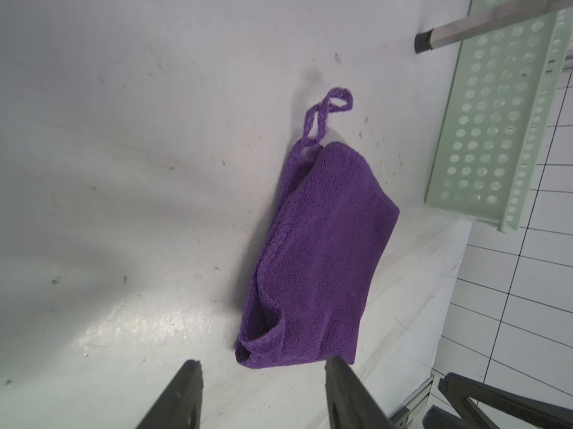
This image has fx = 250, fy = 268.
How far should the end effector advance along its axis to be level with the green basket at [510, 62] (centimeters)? 26.1
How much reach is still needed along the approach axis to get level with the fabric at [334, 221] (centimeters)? 11.6
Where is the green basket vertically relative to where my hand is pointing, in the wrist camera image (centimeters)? 11.1 up
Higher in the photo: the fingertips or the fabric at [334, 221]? The fabric at [334, 221].
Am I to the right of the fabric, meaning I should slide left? No.
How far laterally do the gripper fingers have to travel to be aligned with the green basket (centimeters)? 28.5 to the right
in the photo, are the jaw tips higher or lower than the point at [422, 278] Lower.
